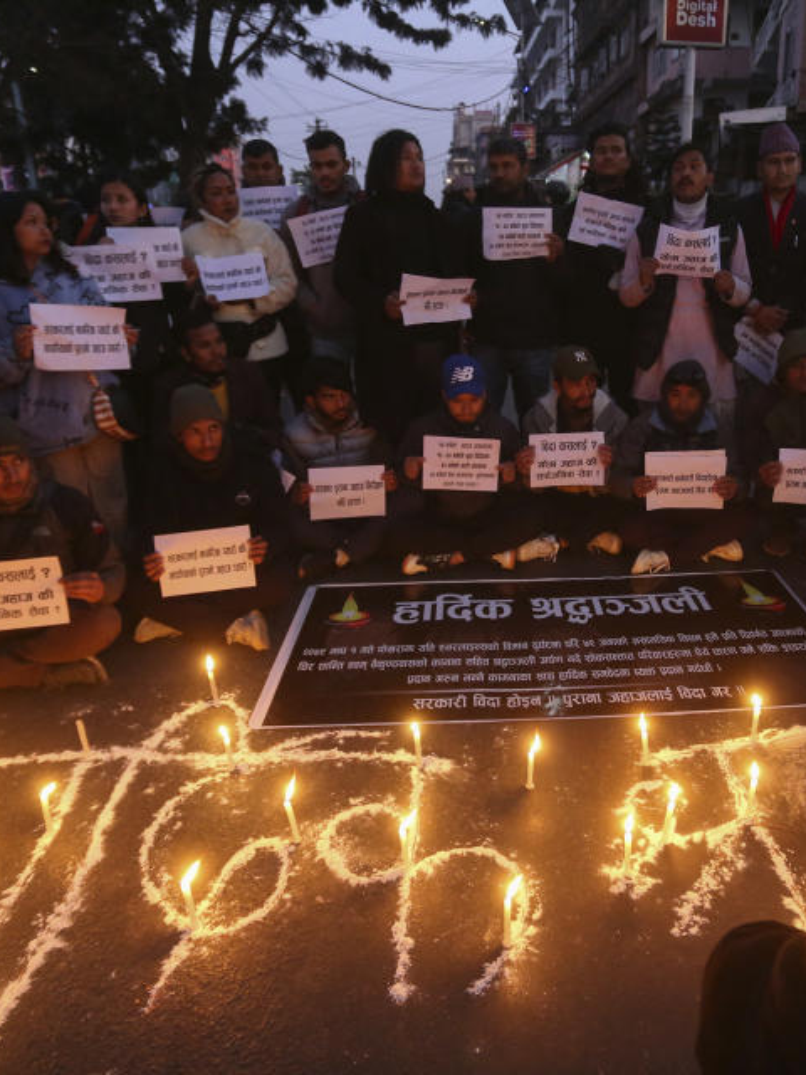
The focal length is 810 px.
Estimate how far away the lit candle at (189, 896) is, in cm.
246.3
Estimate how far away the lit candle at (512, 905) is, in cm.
241.4
